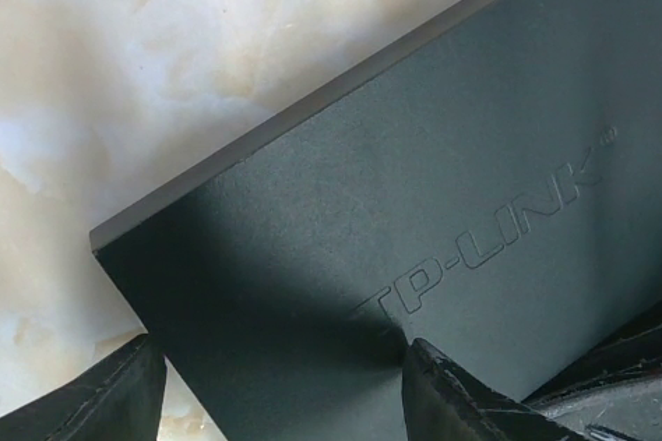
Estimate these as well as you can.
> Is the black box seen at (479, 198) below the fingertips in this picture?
no
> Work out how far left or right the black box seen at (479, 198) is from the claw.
right by 4.9 cm
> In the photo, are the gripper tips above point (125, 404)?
yes
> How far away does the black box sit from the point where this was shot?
roughly 14.7 cm
